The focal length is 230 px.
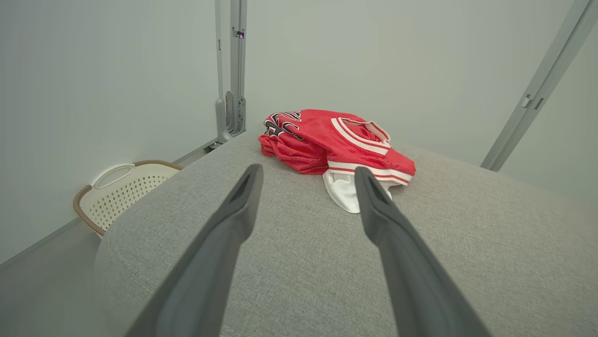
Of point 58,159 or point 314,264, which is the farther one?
point 58,159

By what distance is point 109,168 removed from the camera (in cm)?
55.3

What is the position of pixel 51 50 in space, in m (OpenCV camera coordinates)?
(-0.440, -0.196, 0.380)

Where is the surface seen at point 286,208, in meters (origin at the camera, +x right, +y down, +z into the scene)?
(-0.013, 0.059, 0.282)

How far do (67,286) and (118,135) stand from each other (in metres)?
0.34

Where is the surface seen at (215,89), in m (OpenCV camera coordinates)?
(-0.300, -0.261, 0.830)

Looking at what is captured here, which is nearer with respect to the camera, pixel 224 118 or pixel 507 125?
pixel 507 125

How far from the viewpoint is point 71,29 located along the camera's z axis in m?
0.40

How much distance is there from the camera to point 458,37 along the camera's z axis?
60.2 cm

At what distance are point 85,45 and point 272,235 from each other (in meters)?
0.53

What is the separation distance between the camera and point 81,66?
1.418 ft

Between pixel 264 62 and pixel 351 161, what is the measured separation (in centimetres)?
69.5

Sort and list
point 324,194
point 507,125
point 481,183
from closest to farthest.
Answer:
point 324,194 → point 481,183 → point 507,125

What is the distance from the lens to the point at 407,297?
0.190ft

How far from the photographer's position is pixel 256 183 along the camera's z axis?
9.3 cm

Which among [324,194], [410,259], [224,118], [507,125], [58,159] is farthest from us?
[224,118]

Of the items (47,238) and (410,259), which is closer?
(410,259)

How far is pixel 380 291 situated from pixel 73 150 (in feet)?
2.06

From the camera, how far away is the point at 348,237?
0.841ft

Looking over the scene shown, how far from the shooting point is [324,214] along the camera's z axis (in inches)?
11.01

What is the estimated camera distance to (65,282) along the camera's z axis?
1.457 ft

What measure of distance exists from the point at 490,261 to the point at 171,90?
779 mm

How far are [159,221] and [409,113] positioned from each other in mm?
744
